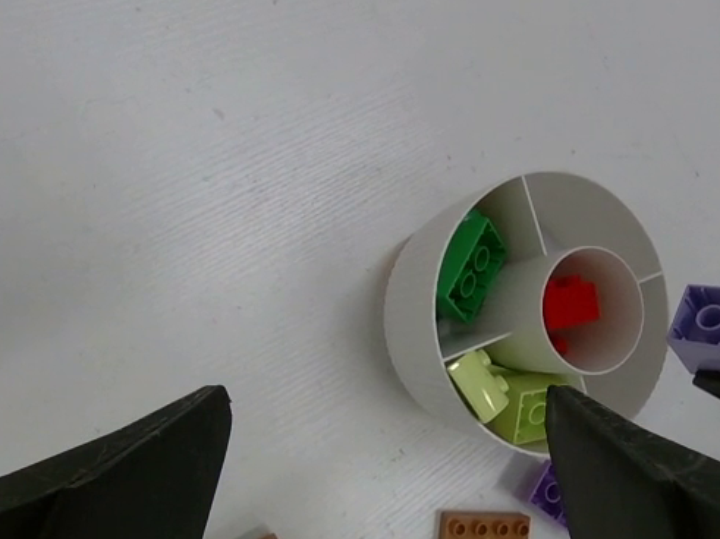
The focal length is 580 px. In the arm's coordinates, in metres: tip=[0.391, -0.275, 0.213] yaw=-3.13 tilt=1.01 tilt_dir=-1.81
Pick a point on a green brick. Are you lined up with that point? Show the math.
Green brick: at (475, 255)
Spot straight below the gripper: (270, 387)
Offset right in the picture ≈ 0.090 m
Offset up in the picture ≈ 0.067 m
Picture right, in the arm's axes = (cos(yaw), sin(yaw)) = (cos(-3.13), sin(-3.13)) = (-1.000, -0.012)
Picture up, in the arm's axes = (-sin(yaw), cos(yaw)) = (0.012, -1.000)
Move = offset right * picture right + offset up * picture up = 0.090 * (-1.000, -0.012) + 0.067 * (0.012, -1.000) = (-0.089, -0.068) m
Target = tip + move = (0.391, -0.275) + (-0.089, -0.068) = (0.302, -0.343) m
Distance to move = sqrt((-0.089)^2 + (-0.068)^2) = 0.112 m
Lined up (within 0.02 m)? 0.112 >= 0.02, so no
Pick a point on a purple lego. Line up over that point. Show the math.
Purple lego: at (719, 331)
Spot straight below the gripper: (270, 387)
Offset right in the picture ≈ 0.175 m
Offset up in the picture ≈ 0.025 m
Picture right, in the arm's axes = (cos(yaw), sin(yaw)) = (cos(-3.13), sin(-3.13)) = (-1.000, -0.012)
Picture up, in the arm's axes = (-sin(yaw), cos(yaw)) = (0.012, -1.000)
Move = offset right * picture right + offset up * picture up = 0.175 * (-1.000, -0.012) + 0.025 * (0.012, -1.000) = (-0.175, -0.027) m
Target = tip + move = (0.391, -0.275) + (-0.175, -0.027) = (0.216, -0.302) m
Distance to move = sqrt((-0.175)^2 + (-0.027)^2) = 0.177 m
Lined up before the move (within 0.02 m)? 0.177 >= 0.02, so no
